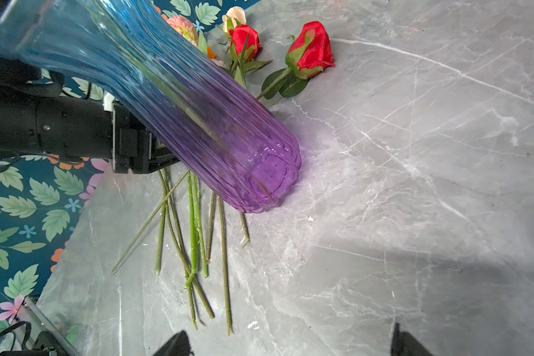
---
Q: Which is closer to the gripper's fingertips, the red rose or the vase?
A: vase
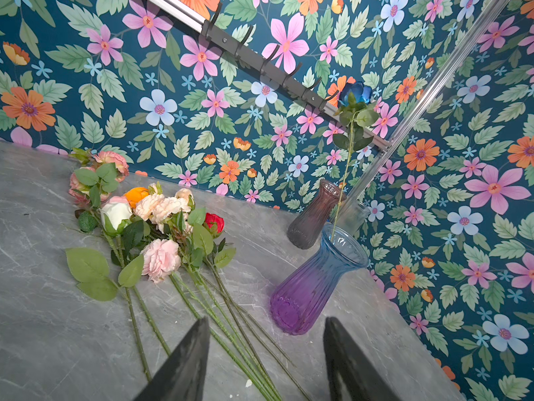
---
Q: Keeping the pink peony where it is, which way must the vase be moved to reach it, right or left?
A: left
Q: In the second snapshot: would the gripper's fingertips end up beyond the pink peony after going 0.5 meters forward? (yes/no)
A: Yes.
